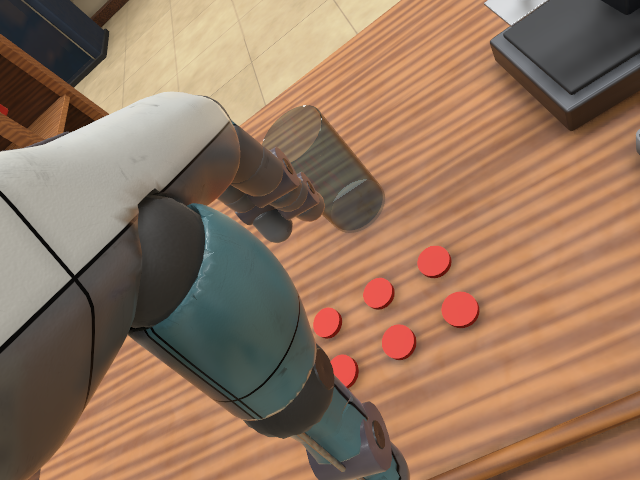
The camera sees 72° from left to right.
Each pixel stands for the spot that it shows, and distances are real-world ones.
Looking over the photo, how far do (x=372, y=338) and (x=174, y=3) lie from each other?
437.9 cm

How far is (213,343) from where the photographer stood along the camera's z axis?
0.100m

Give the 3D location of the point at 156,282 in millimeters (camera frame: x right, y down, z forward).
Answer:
(-33, 9, 90)

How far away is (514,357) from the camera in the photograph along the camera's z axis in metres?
0.446

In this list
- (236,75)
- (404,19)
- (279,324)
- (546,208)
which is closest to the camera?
(279,324)

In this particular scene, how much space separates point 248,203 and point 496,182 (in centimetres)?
40.2

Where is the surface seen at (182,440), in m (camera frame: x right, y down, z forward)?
(-0.197, 0.287, 0.633)

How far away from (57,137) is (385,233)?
520mm

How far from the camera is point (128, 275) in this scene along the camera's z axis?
8.3 centimetres

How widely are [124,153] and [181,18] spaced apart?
4243 mm

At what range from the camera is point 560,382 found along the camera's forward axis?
1.362 ft

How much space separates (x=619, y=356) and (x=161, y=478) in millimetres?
590

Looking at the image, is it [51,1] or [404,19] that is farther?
[51,1]

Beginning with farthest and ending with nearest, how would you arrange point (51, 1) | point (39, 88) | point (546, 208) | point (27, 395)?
point (51, 1) → point (39, 88) → point (546, 208) → point (27, 395)

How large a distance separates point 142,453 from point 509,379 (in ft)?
1.770

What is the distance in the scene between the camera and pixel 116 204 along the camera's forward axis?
8.7 centimetres

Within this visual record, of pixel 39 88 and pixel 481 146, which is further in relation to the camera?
pixel 39 88

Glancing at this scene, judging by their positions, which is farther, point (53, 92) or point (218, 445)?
point (53, 92)

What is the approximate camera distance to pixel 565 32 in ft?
1.741

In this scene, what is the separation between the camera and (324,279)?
62.4 centimetres

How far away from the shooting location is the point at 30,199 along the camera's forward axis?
7.4 cm

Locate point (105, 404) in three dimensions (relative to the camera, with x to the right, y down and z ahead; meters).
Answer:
(-0.370, 0.284, 0.762)

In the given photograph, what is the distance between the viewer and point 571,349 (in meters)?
0.422
